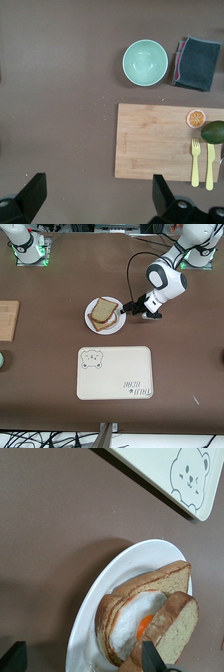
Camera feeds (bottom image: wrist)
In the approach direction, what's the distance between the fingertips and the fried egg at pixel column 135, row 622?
About 5 cm, forward only.

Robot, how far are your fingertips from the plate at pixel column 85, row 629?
About 2 cm straight-line.

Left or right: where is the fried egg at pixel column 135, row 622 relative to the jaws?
The fried egg at pixel column 135, row 622? right.

